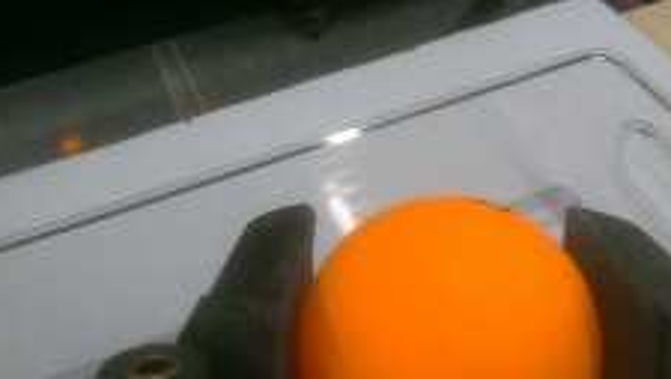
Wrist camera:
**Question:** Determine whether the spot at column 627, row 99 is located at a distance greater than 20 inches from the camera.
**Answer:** nope

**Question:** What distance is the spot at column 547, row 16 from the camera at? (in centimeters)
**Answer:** 37.6 centimeters

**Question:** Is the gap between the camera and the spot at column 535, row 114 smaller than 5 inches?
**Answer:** nope

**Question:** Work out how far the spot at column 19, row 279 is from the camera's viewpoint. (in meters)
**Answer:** 0.202 meters

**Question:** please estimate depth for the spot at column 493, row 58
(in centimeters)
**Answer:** 35.4 centimeters

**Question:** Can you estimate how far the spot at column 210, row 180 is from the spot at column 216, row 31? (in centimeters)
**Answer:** 131.4 centimeters

